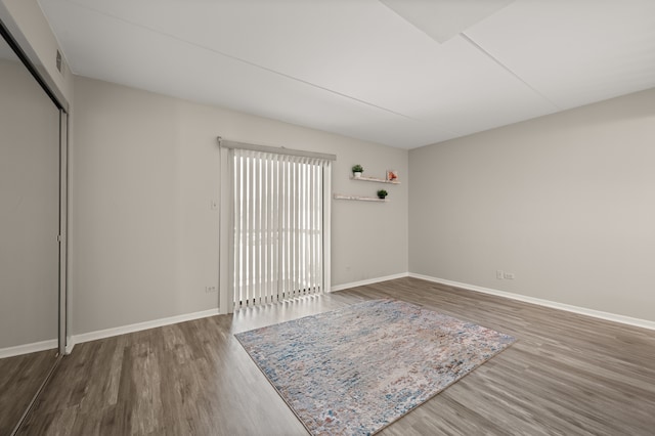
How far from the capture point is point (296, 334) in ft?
9.80

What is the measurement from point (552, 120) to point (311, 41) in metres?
3.78

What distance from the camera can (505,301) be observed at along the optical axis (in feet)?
13.8

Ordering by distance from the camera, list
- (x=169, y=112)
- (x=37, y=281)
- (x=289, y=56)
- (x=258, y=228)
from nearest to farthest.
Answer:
(x=37, y=281), (x=289, y=56), (x=169, y=112), (x=258, y=228)

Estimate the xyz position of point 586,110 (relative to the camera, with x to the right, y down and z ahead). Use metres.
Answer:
(3.49, -1.45, 3.66)

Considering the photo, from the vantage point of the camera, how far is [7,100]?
157 centimetres

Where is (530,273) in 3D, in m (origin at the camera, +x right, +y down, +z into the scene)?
(3.13, 0.86, 4.20)

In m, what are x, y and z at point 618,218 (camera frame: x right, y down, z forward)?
(3.67, 0.01, 3.43)

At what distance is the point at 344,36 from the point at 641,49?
267 cm

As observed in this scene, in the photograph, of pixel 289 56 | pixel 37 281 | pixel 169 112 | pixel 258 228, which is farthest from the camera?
pixel 258 228

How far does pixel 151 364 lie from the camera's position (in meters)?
2.37

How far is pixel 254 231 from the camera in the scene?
3912 mm

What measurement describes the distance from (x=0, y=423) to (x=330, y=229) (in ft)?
12.6

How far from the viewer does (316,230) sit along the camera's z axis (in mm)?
4664

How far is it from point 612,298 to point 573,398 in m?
2.42

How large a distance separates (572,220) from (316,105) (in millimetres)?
3888

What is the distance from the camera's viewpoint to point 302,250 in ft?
14.6

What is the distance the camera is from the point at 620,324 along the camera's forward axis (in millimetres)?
3295

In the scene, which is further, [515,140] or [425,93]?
[515,140]

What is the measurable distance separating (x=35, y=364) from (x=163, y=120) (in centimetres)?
260

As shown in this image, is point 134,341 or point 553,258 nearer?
point 134,341

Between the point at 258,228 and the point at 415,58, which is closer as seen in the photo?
the point at 415,58

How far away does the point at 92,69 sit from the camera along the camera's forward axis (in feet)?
8.87
